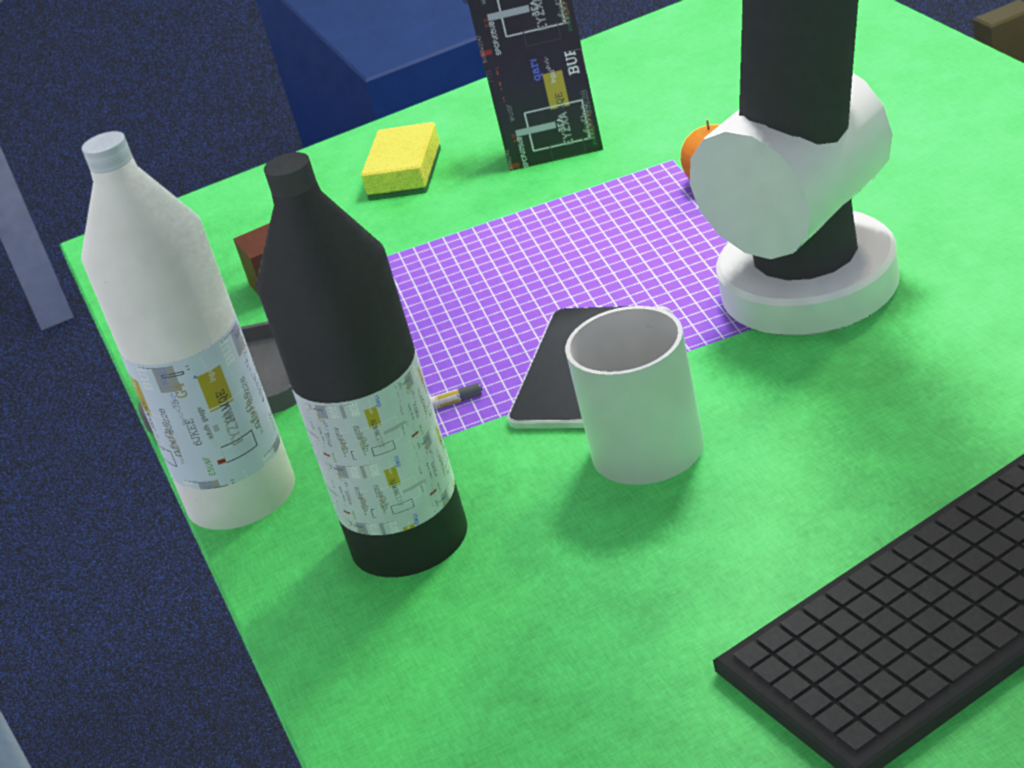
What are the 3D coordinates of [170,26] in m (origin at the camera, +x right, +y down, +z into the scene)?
(-0.875, -0.916, 4.481)

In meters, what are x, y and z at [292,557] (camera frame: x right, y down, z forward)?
(-0.161, 0.127, 1.285)

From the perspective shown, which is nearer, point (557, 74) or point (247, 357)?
point (247, 357)

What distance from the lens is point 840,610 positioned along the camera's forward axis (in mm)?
1091

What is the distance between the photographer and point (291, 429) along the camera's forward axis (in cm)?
142.4

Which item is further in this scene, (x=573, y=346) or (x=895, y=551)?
(x=573, y=346)

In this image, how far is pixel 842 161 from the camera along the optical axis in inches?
51.81

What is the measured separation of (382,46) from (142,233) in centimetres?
166.4

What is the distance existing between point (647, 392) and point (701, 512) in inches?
3.64

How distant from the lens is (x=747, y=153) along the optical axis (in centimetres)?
130.2

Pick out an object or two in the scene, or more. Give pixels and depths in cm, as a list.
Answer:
- sponge [401, 161]: 171.0 cm
- bottle [356, 378]: 114.4 cm

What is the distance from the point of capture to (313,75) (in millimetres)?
3088

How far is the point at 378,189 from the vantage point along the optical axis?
171.4cm

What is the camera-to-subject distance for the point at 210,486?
1308 mm

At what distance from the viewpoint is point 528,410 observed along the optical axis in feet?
4.453

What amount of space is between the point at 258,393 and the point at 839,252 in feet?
1.519

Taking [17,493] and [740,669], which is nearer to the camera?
[740,669]

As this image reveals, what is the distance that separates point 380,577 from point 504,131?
1.934 ft
